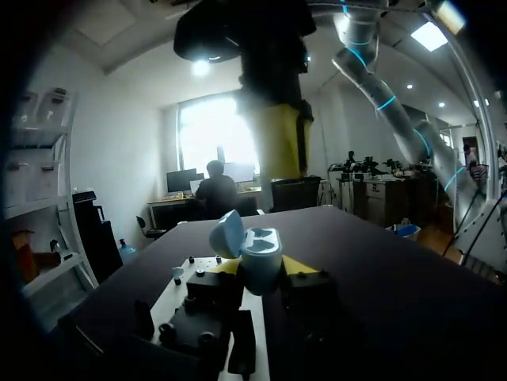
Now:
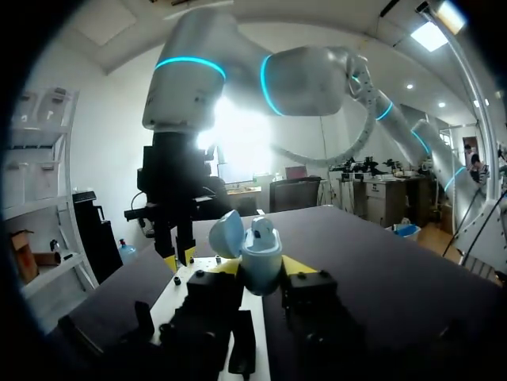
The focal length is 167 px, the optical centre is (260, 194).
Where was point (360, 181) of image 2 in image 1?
[359, 181]
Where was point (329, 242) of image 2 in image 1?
[328, 242]
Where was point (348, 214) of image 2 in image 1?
[347, 214]
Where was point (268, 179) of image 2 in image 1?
[268, 179]
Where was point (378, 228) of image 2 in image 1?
[377, 229]
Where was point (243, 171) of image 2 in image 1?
[243, 171]
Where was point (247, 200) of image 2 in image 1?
[247, 200]
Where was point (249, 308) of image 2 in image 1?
[249, 308]
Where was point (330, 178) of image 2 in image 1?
[330, 179]
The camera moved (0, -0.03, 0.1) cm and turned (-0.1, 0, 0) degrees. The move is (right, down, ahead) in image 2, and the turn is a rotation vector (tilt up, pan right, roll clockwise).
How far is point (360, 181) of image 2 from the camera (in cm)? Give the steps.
In image 1: (359, 181)
Lens distortion: too large to triangulate
Estimated depth ≈ 174.0 cm
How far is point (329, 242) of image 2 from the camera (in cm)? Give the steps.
In image 1: (328, 242)
Lens distortion: too large to triangulate
Estimated depth ≈ 34.7 cm
